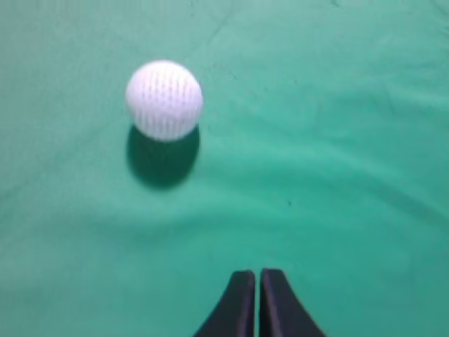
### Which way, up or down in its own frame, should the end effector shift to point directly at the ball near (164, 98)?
It's up.

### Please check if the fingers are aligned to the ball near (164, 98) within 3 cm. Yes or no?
no

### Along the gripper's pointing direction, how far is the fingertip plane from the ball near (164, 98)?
Around 10.9 cm forward.

